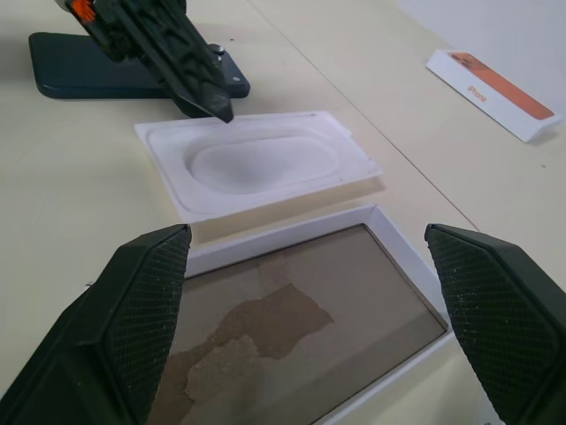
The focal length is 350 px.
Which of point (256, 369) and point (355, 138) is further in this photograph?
point (355, 138)

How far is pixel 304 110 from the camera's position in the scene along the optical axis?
0.337 meters

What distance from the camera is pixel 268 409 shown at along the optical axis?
0.158 meters

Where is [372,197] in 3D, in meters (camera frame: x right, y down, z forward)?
(0.076, -0.012, 0.280)

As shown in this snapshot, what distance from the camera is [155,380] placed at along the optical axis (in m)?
0.073

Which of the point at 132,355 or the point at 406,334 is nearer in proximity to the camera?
the point at 132,355

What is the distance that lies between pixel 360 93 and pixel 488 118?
20.7cm

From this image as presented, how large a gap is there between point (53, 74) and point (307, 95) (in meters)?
0.220

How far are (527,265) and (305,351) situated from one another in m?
0.133

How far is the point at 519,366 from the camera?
64mm

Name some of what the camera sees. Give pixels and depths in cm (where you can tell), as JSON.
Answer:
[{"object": "insert tray", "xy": [256, 163], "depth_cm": 26.0}, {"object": "white box", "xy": [292, 309], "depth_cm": 19.5}, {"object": "phone", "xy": [89, 74]}]

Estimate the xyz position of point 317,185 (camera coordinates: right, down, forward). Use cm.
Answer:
(2.9, -2.0, 26.3)

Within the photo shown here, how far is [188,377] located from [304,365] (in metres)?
0.058

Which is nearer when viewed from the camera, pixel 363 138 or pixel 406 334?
pixel 406 334

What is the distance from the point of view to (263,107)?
0.316 m

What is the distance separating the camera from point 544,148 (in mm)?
461

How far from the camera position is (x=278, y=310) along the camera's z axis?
19.2 cm

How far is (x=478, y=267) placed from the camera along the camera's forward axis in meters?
0.076
